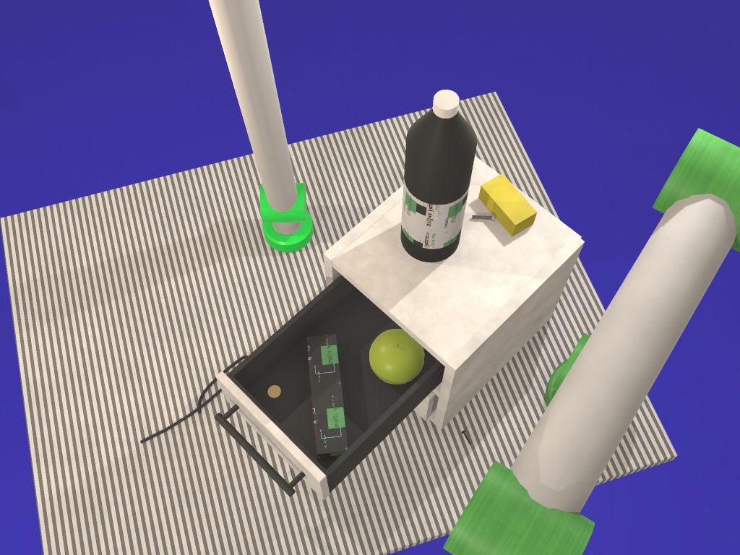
How wide is the bottle where the fingers would close on it?
Answer:
Approximately 0.08 metres
Which is at less depth: the coin or the bottle?
Answer:
The bottle
How much distance separates the camera from the box at pixel [327, 397]?
Answer:
Approximately 1.21 metres
